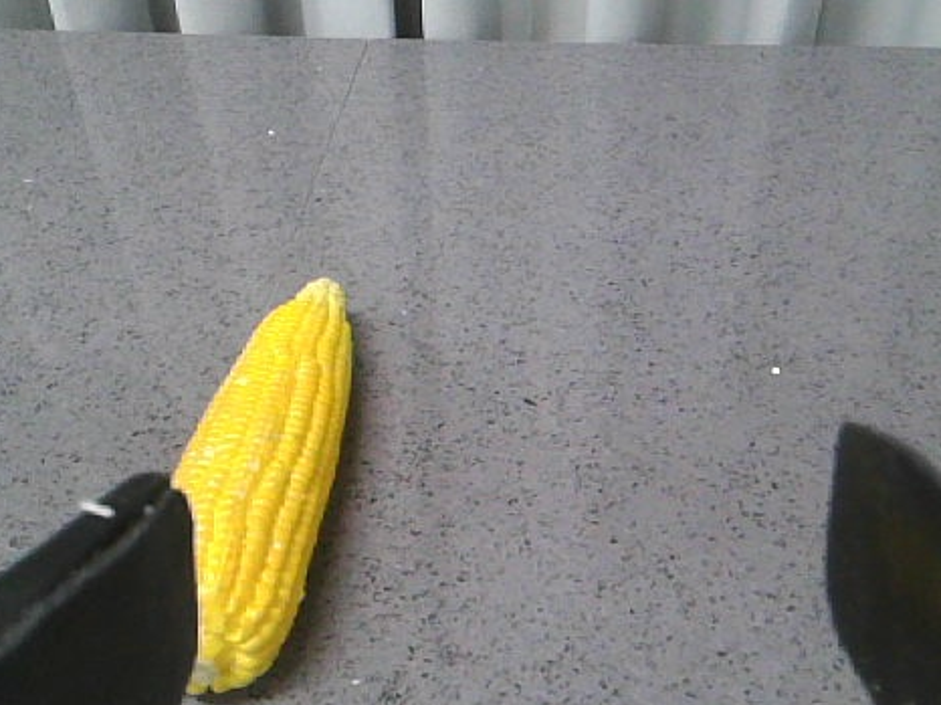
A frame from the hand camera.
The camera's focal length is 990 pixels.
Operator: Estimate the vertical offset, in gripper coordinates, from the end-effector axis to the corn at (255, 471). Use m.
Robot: down by 0.10
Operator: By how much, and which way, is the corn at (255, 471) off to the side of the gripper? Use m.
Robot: left by 0.08
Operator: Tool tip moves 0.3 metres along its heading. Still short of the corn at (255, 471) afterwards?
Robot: No.
